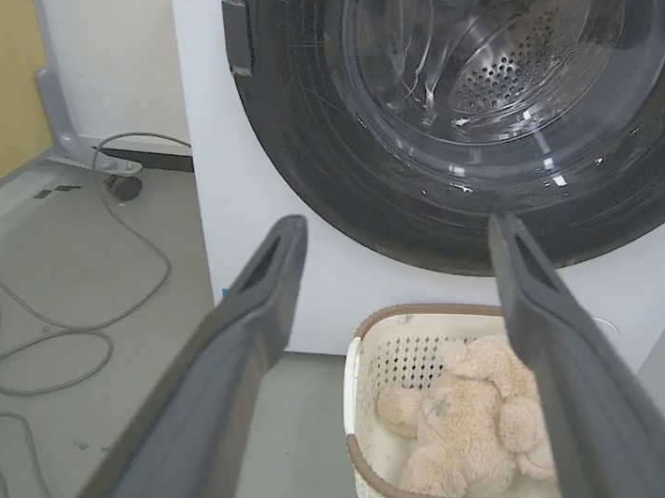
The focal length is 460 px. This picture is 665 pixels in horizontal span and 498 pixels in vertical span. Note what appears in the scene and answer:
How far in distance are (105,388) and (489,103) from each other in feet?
2.080

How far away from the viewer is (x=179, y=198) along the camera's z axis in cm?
109.4

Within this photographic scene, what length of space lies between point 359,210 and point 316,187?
0.171 ft

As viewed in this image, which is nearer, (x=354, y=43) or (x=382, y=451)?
(x=354, y=43)

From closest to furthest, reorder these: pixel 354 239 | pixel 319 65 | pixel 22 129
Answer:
pixel 319 65 < pixel 354 239 < pixel 22 129

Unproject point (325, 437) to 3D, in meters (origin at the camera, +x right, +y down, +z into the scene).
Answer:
(-0.006, 0.244, 0.633)

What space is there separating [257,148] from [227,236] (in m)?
0.129

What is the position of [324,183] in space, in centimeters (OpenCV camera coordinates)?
(-0.8, -6.7, 47.8)

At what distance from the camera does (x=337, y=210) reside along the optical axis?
1.617 feet

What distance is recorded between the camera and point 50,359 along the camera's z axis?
0.748 meters

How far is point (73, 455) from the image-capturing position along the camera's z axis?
24.82 inches

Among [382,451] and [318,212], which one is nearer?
[318,212]

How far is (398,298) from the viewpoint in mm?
605

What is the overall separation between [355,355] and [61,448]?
0.396 m

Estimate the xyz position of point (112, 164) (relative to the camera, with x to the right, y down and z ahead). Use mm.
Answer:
(-491, -192, 1108)

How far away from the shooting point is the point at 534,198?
1.564 feet

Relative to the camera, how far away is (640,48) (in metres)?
0.394

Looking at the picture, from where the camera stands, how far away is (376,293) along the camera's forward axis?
1.988 feet

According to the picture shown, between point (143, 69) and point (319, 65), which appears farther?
point (143, 69)

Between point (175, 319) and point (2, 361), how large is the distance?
0.768 feet

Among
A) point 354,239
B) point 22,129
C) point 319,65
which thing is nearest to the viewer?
point 319,65

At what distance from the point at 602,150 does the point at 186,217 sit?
2.733ft

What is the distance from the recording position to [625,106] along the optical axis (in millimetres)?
422
